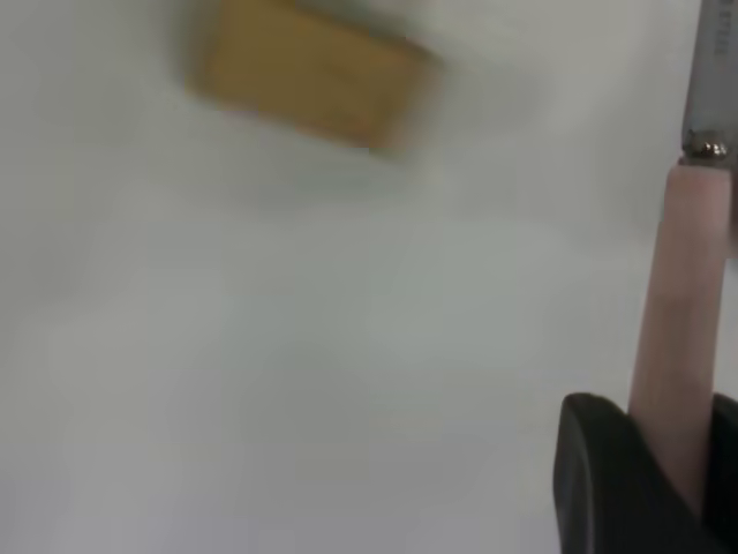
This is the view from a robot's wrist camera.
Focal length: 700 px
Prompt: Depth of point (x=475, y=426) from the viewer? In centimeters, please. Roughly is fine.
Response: approximately 32cm

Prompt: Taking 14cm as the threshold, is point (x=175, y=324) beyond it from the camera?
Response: yes

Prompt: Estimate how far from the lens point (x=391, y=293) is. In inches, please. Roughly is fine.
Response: approximately 11in

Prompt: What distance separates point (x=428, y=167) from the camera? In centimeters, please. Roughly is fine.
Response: approximately 25cm

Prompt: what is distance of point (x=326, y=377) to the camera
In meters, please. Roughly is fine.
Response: approximately 0.28m

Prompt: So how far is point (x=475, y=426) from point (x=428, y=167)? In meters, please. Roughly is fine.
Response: approximately 0.13m

